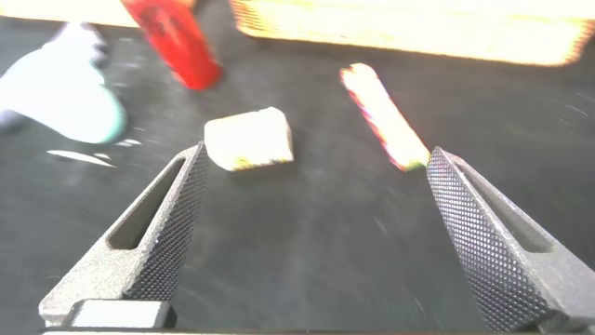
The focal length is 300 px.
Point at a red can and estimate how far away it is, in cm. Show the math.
Position in the image: (172, 42)
Opposite edges: (155, 51), (195, 21)
Size in pixels = sqrt((195 - 155)^2 + (51 - 21)^2) = 50 px
Real size: about 5.7 cm
Depth = focal length * real size / size in pixels = 300 * 5.7 / 50 = 34.2 cm
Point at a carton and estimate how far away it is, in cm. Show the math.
Position in the image: (248, 140)
Opposite edges: (243, 113), (252, 167)
Size in pixels = sqrt((252 - 243)^2 + (167 - 113)^2) = 55 px
Real size: about 5.9 cm
Depth = focal length * real size / size in pixels = 300 * 5.9 / 55 = 32.2 cm
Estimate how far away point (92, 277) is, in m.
0.07
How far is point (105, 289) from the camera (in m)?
0.07
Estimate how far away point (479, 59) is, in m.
0.34
